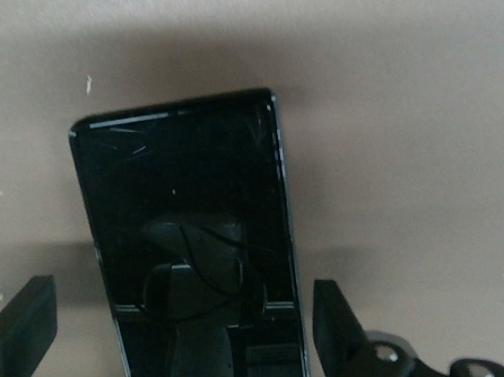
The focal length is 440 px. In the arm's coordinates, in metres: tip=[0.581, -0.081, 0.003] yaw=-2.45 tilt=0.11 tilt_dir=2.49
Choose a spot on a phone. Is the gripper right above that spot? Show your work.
Phone: at (187, 230)
Where the gripper would land: (188, 289)
Offset right in the picture ~ 0.001 m
Offset up in the picture ~ 0.031 m
Picture right, in the arm's axes = (cos(yaw), sin(yaw)) = (cos(-2.45), sin(-2.45)) = (-0.770, -0.638)
Picture up, in the arm's axes = (-sin(yaw), cos(yaw)) = (0.638, -0.770)
Move = offset right * picture right + offset up * picture up = 0.001 * (-0.770, -0.638) + 0.031 * (0.638, -0.770) = (0.019, -0.025) m
Target = tip + move = (0.581, -0.081) + (0.019, -0.025) = (0.600, -0.106) m
Distance to move = sqrt(0.019**2 + (-0.025)**2) = 0.031 m
Lined up (within 0.02 m)? 0.031 >= 0.02, so no
